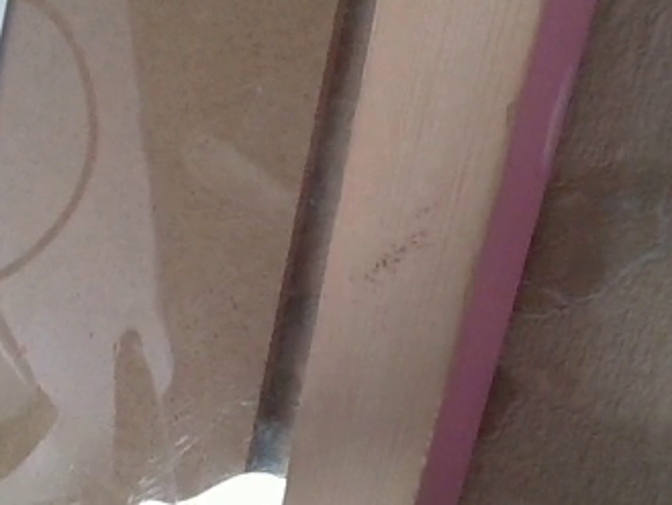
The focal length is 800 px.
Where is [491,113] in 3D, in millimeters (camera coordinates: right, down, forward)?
(13, -12, 70)

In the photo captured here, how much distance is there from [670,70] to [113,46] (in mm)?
71

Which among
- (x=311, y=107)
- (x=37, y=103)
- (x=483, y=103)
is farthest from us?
(x=37, y=103)

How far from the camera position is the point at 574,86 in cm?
8.9

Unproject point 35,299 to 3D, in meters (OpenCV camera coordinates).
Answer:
(-0.048, 0.007, 0.125)

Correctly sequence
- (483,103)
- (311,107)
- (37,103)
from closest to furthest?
(483,103), (311,107), (37,103)

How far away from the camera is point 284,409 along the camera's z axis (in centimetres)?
10.7

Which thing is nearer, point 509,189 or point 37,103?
point 509,189

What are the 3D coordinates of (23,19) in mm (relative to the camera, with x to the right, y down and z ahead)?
(-46, -34, 120)

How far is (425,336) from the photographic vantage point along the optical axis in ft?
0.247

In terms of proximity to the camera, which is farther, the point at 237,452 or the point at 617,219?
the point at 237,452

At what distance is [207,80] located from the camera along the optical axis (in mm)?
106

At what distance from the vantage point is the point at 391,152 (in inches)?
2.95

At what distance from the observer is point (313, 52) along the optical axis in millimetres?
99

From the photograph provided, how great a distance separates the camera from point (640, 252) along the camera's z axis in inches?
3.43

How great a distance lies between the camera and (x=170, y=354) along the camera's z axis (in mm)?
114

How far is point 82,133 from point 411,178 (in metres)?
0.062

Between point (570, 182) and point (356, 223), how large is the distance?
2.7cm

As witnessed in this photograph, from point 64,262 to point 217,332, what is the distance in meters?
0.029

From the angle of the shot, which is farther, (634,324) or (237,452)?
(237,452)

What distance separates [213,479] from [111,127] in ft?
0.172

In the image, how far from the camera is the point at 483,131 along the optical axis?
71 mm
